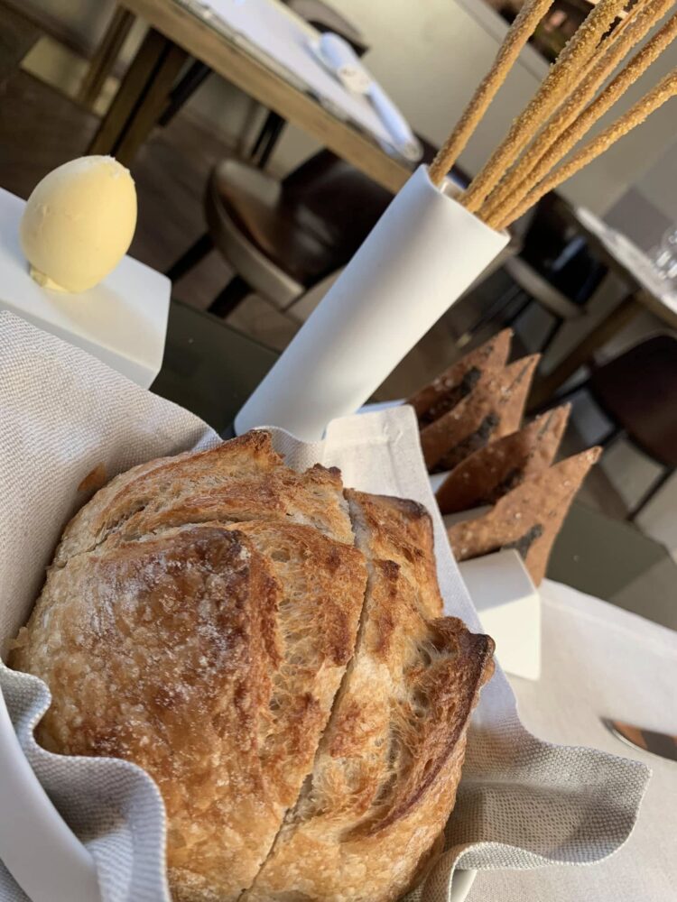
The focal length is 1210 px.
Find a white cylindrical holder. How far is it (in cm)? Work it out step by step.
Pixel: (375, 309)
Opposite edges: (243, 431), (465, 209)
Span in pixels = sqrt((465 - 243)^2 + (431 - 209)^2) = 314 px
Physical span: about 12.5 cm
Depth = focal length * physical span / span in pixels = 1210 * 12.5 / 314 = 48.2 cm
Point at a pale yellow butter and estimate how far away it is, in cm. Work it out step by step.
Pixel: (79, 223)
Opposite edges: (45, 286), (112, 158)
Span in pixels = sqrt((112 - 45)^2 + (286 - 158)^2) = 144 px
Physical span: about 5.6 cm
Depth = focal length * physical span / span in pixels = 1210 * 5.6 / 144 = 47.1 cm
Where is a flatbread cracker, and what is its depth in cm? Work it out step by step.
Pixel: (526, 516)
Opposite edges: (458, 559), (600, 453)
Span in pixels = sqrt((600 - 458)^2 + (559 - 453)^2) = 177 px
Physical span: about 7.9 cm
Depth = focal length * physical span / span in pixels = 1210 * 7.9 / 177 = 54.0 cm
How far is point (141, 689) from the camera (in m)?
0.36
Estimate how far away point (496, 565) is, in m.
0.53
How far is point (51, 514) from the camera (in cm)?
40.3
